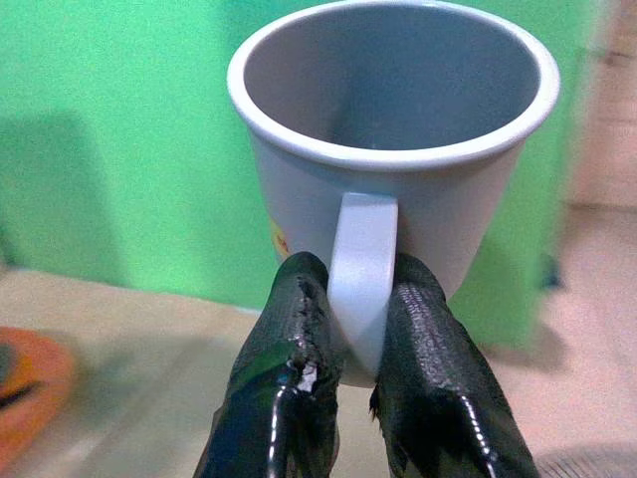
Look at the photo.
From where the camera sits, does pixel column 285, row 173 lie nearer than the handle near column 360, row 269? Return a boolean. False
Compared with pixel column 166, row 19, is pixel column 408, row 323 closer to the camera? Return a boolean. True
pixel column 430, row 161 vs pixel column 441, row 22, which is further away pixel column 441, row 22
Can you tell if pixel column 379, row 283 is more than 10 cm away from the camera? Return a boolean. False
Camera-to-pixel column 319, row 189 range (cm)? Round it. 9
Estimate the real-world distance between pixel column 379, row 283 and pixel column 441, row 22. I need it in cm. Round it. 10
